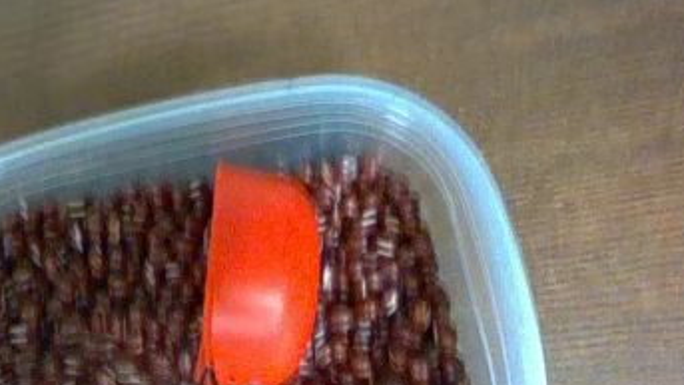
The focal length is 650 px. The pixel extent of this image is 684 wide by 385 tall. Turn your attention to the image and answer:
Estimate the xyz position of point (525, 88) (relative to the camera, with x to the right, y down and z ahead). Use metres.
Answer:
(0.063, -0.037, 0.241)

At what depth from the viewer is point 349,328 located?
0.612 feet

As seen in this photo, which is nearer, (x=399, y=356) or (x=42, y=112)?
(x=399, y=356)

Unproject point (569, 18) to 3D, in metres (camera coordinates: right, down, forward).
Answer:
(0.079, -0.062, 0.246)

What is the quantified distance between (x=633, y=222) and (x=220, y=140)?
139 millimetres

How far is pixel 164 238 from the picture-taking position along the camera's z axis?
0.605 ft

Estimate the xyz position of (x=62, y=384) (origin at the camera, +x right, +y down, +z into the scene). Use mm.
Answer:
(-76, 52, 167)

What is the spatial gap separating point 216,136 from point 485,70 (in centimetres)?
11.3

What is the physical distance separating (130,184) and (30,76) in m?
0.10

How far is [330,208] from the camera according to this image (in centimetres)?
19.2

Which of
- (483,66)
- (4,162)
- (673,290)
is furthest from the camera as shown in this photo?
(483,66)

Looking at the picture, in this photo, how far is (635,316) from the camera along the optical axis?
0.22 meters

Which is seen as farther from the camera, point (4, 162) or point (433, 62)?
point (433, 62)

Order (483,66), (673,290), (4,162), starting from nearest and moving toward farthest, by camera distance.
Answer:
1. (4,162)
2. (673,290)
3. (483,66)

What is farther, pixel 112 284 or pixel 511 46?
pixel 511 46

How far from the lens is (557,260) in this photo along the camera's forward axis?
0.745ft

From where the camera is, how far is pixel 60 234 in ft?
0.59

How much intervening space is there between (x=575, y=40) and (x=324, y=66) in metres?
0.09

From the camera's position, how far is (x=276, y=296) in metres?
0.15

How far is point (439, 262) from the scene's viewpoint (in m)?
0.19

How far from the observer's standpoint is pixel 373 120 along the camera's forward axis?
0.17 metres

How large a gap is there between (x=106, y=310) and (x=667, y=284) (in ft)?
0.57

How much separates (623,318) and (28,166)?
0.615ft
